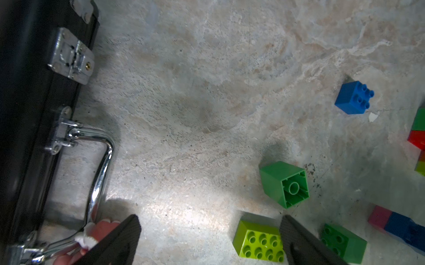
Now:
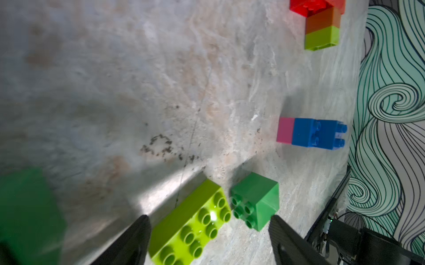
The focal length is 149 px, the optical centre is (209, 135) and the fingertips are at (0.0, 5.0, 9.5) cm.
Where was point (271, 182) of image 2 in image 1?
[359, 237]
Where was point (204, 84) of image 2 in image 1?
[339, 154]
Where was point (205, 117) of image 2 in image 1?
[333, 170]
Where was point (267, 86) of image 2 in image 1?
[374, 177]
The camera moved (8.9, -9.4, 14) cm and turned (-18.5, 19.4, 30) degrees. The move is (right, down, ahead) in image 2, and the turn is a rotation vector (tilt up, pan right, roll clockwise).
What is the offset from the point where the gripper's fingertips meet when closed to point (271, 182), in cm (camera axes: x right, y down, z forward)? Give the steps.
Same point in image 1: (359, 237)
Lens distortion: small, but non-square pixels can throw off triangulation
Depth by eye ≈ 15.4 cm
Right of the camera ≈ 6.3 cm
Down from the camera ≈ 4.6 cm
Offset = (right, down, depth) − fingertips = (6.3, 4.6, 15.4) − (0.0, 5.0, 9.5) = (6.3, -0.4, 5.9) cm
Between the fingers? no
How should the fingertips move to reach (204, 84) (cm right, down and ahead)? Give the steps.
Same point in image 1: (339, 154)
Lens distortion: small
With the camera's turn undone = (339, 154) rotated by (18.5, -19.4, -30) degrees = (257, 60)
Parallax in x = 257 − 204 = 53 px
Pixels from centre = 257 − 209 = 48 px
Depth = (focal length × move right − pixels from centre × move ahead) / parallax = (149 × 8.9 − 48 × 14) / 53 = (1326.1 − 672) / 53 = 654.1 / 53 = 12.3 cm
Right of the camera ≈ -0.5 cm
Down from the camera ≈ -3.9 cm
Offset = (right, down, depth) − fingertips = (-0.5, -3.9, 12.3) − (0.0, 5.0, 9.5) = (-0.5, -8.9, 2.8) cm
Between the fingers? no
